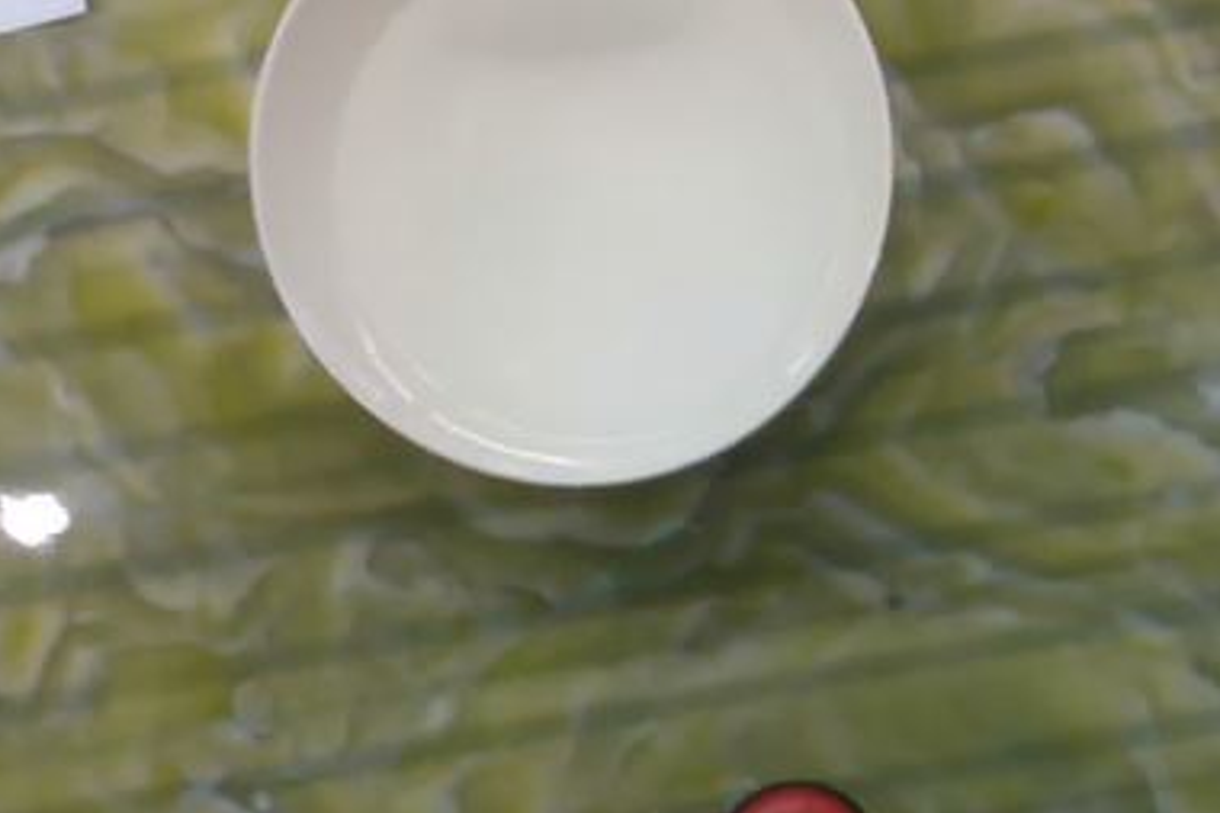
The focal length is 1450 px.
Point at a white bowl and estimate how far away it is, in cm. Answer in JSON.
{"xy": [573, 171], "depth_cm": 47.5}
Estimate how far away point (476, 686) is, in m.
0.505
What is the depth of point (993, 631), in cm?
50.7
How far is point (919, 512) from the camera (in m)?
0.504
